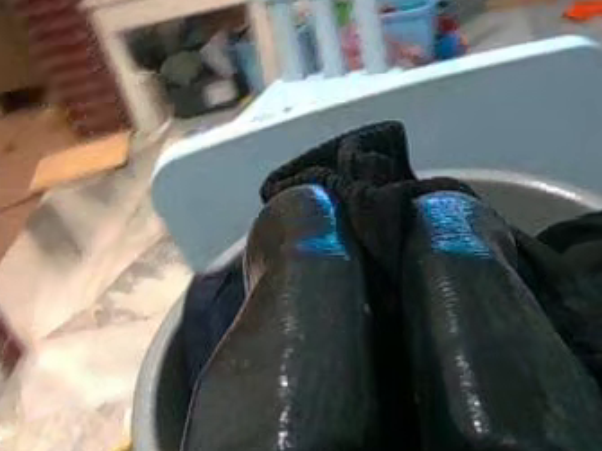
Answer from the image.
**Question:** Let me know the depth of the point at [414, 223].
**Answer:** Looks like 8.5 centimeters.

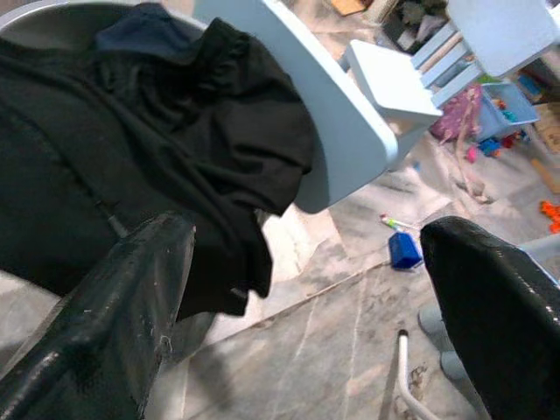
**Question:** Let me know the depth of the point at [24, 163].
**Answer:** Looks like 28.7 centimeters.

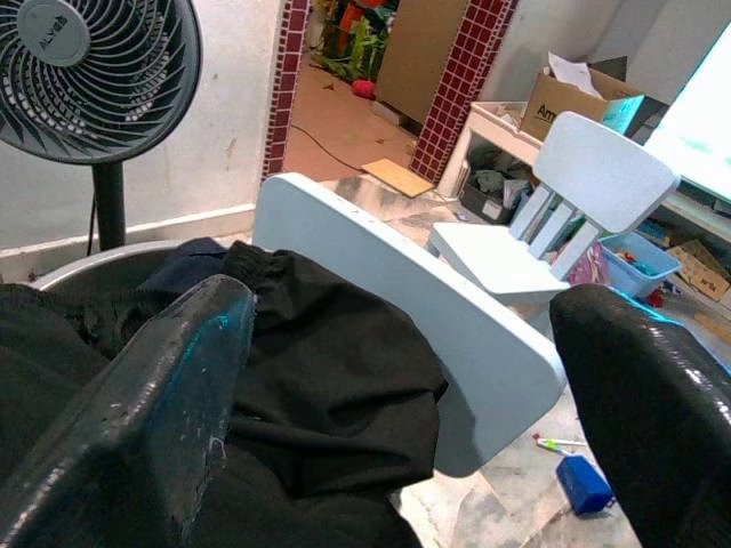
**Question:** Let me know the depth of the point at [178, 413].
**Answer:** Looks like 6.4 centimeters.

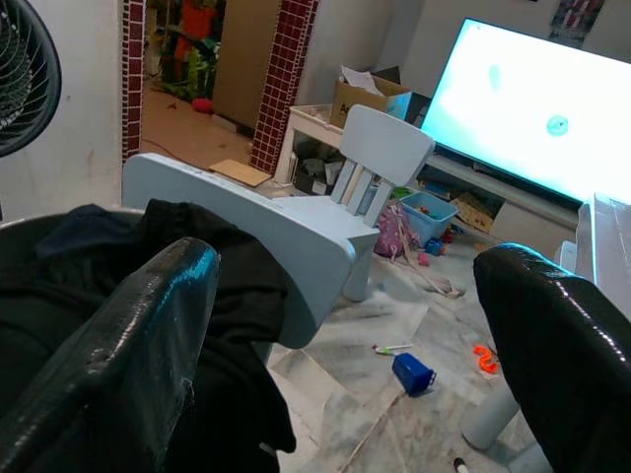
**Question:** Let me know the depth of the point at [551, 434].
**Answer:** Looks like 7.4 centimeters.

